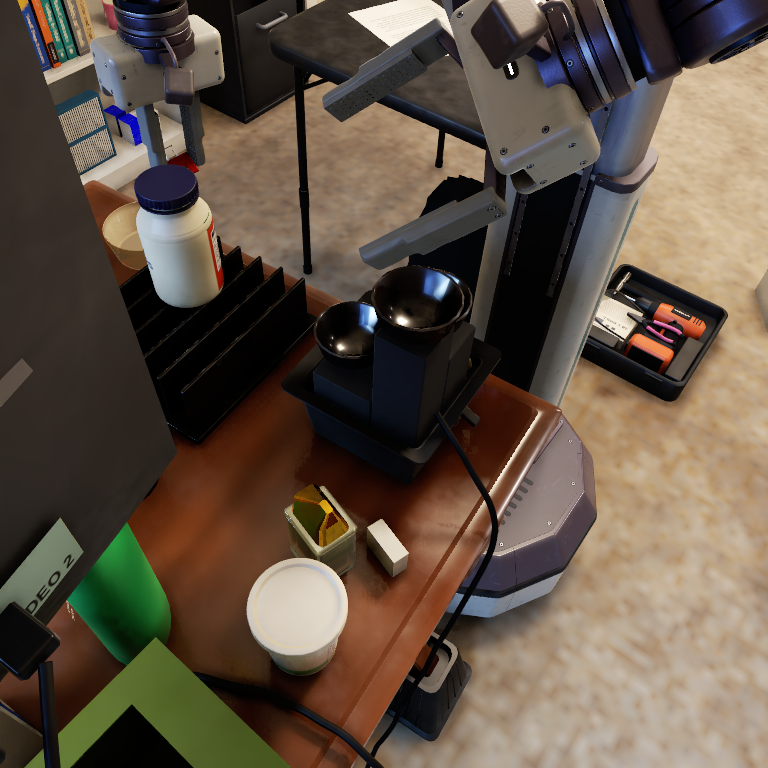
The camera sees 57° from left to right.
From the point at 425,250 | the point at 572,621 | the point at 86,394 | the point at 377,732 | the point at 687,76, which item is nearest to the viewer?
the point at 86,394

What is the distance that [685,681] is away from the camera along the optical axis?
1.436 meters

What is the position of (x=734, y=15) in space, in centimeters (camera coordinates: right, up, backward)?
(16.8, 17.7, -33.9)

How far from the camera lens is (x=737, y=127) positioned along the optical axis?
2.738 metres

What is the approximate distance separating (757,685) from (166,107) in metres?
2.435

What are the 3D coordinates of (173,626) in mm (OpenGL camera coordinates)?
(-171, -197, -574)

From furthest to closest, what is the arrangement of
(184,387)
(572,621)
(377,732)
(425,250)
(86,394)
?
(572,621)
(377,732)
(184,387)
(425,250)
(86,394)

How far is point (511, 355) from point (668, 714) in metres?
0.786

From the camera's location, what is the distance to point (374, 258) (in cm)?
44.0

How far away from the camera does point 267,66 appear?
8.464 ft

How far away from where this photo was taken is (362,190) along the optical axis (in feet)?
7.889

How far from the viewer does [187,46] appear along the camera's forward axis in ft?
2.095

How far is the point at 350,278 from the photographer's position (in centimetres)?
213.4

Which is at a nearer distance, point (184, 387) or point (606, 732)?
point (184, 387)

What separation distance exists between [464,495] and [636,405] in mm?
1352

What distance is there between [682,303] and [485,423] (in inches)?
62.52

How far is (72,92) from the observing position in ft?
7.906

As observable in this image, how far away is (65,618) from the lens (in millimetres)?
575

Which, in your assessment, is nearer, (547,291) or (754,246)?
(547,291)

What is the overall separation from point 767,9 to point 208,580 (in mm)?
546

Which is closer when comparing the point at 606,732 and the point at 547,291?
the point at 547,291

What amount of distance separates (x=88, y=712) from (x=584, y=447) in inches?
49.01

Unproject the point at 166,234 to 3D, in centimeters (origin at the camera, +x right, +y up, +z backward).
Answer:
(-19.4, 13.3, -62.8)
